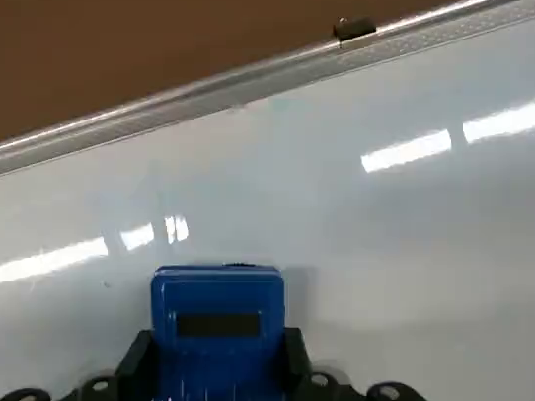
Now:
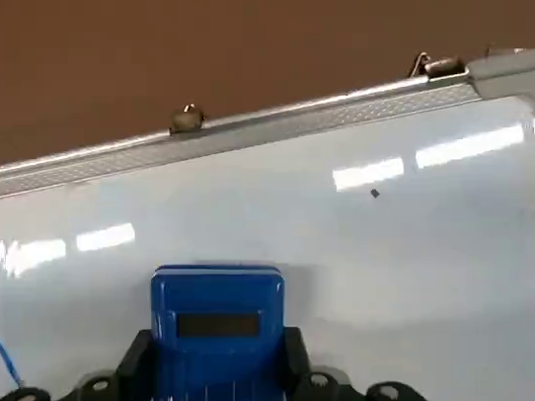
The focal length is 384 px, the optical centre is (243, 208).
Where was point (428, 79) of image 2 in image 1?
out of view
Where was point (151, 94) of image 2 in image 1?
[296, 13]
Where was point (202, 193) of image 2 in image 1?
[373, 105]
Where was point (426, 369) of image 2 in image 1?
out of view
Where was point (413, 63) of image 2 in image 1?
out of view
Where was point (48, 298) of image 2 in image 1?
[210, 232]
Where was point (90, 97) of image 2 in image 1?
[229, 23]
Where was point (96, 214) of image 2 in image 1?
[255, 139]
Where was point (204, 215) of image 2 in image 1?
[377, 129]
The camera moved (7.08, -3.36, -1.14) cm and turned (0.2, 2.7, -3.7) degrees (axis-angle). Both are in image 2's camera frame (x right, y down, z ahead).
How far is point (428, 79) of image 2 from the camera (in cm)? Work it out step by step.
Same point in image 1: out of view, so can't triangulate
Estimated depth ≈ 17.0 cm
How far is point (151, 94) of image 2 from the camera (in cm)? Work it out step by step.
Same point in image 1: (296, 13)
Lens distortion: small
Without the rotation = (296, 13) rotated by (-0.2, -2.7, 3.7) degrees = (290, 19)
Shift in x = 290 − 151 = 139 px
Pixels from centre = 290 − 243 = 47 px
Depth = (focal length × move right − pixels from centre × move ahead) ÷ shift = (384 × 7.08 − 47 × (-1.14)) ÷ 139 = (2718.72 − (-53.58)) ÷ 139 = 2772.3 ÷ 139 = 19.9 cm
